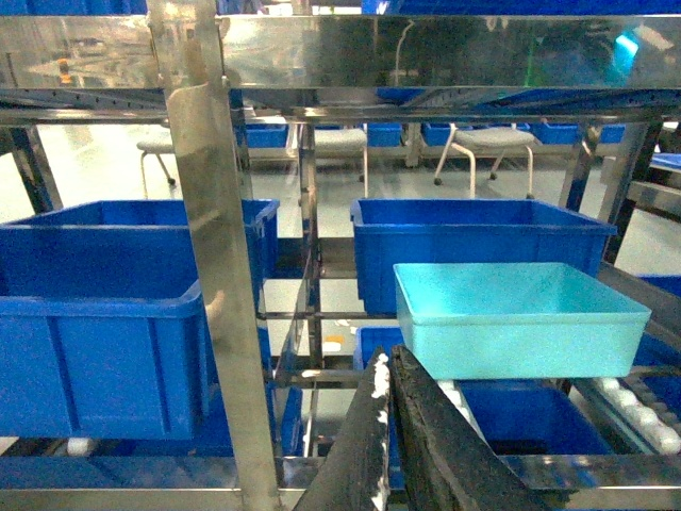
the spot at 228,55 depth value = 23.3 cm
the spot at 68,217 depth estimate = 94.6 cm
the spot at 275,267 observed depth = 106.8 cm
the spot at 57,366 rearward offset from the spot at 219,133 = 17.5 cm
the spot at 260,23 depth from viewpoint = 22.7 cm
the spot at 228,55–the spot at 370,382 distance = 21.5 cm
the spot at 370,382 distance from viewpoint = 8.3 cm
